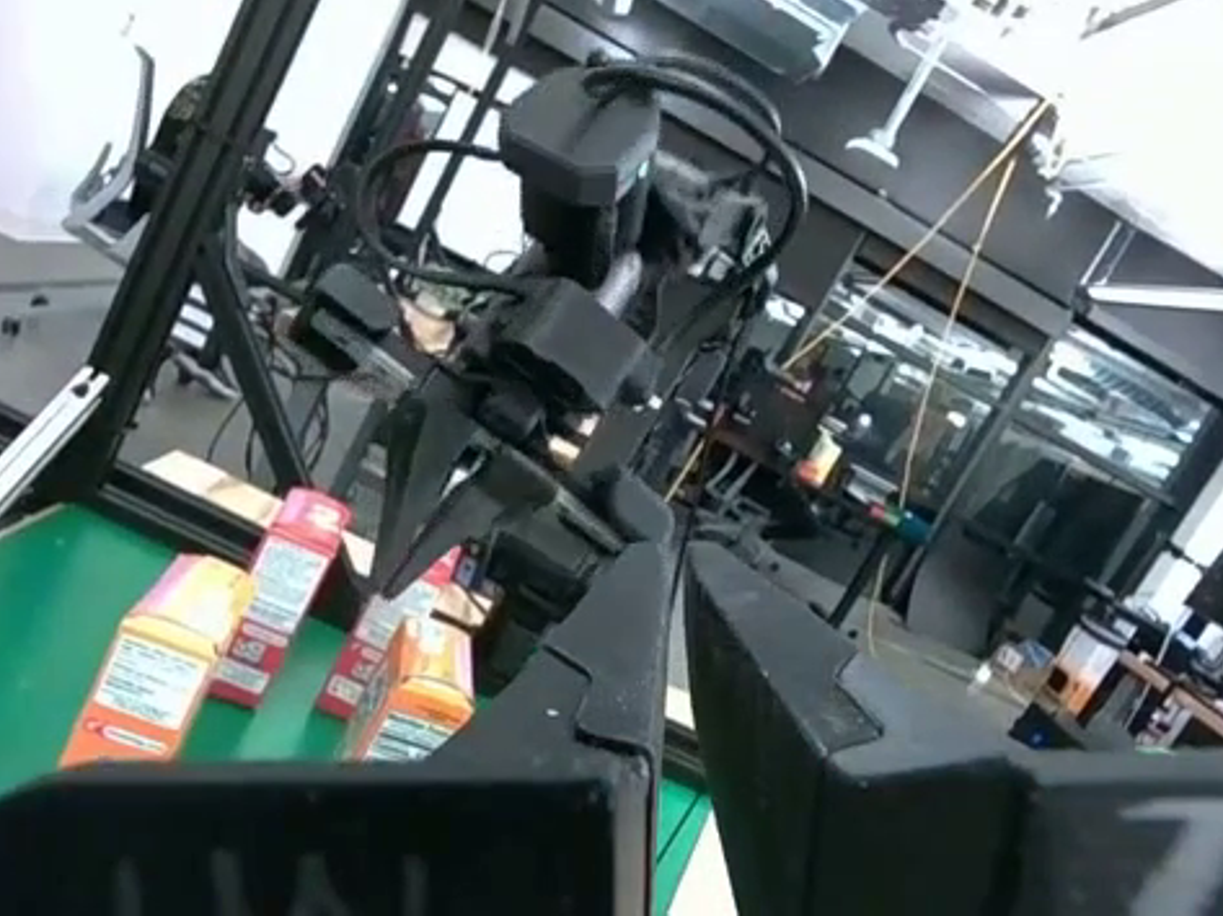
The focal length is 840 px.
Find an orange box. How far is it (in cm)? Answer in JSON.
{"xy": [177, 630], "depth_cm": 35.5}
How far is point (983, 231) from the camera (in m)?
4.259
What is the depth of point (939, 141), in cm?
419.4
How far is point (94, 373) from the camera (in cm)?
62.7
